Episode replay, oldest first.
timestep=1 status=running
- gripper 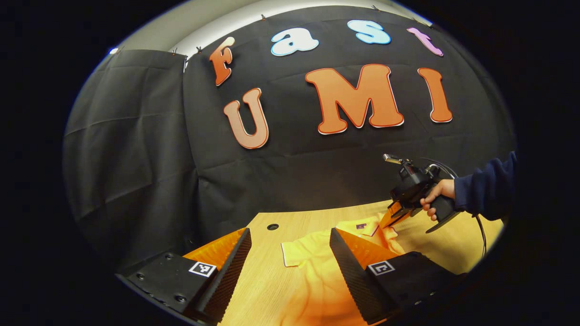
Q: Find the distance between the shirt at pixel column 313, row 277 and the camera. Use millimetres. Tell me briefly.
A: Around 288 mm.
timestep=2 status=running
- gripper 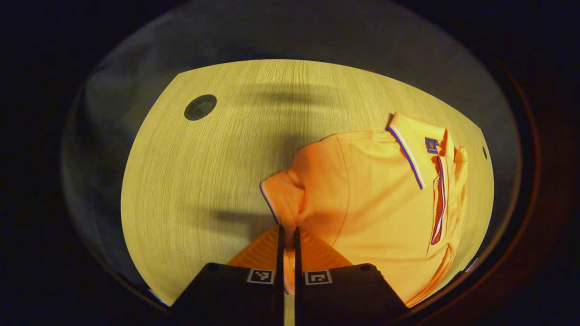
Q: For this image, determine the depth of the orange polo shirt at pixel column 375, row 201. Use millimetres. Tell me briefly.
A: I'd estimate 153 mm.
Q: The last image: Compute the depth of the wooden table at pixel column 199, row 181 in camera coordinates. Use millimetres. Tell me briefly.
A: Depth: 164 mm.
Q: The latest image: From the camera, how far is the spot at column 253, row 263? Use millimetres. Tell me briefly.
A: 76 mm from the camera.
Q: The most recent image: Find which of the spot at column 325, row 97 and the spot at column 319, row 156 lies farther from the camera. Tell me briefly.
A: The spot at column 325, row 97 is the more distant one.
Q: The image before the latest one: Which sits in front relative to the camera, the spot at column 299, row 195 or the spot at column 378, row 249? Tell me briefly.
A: The spot at column 378, row 249 is nearer.
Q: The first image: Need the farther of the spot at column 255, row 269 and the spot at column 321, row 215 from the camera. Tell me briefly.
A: The spot at column 321, row 215 is deeper.
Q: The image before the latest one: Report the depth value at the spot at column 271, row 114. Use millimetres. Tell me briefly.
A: I'd estimate 646 mm.
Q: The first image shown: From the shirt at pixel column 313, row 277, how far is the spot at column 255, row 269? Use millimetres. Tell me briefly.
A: It comes to 189 mm.
